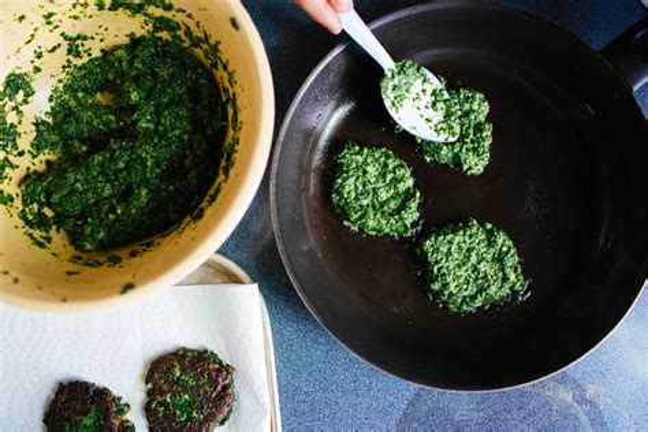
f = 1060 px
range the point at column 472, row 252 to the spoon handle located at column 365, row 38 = 0.179 m.
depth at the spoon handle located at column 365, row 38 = 0.758 m.
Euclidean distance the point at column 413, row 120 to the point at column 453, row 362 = 0.184 m.
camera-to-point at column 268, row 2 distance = 0.826 m.
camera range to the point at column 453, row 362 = 0.796 m.
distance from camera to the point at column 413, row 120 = 0.793 m.
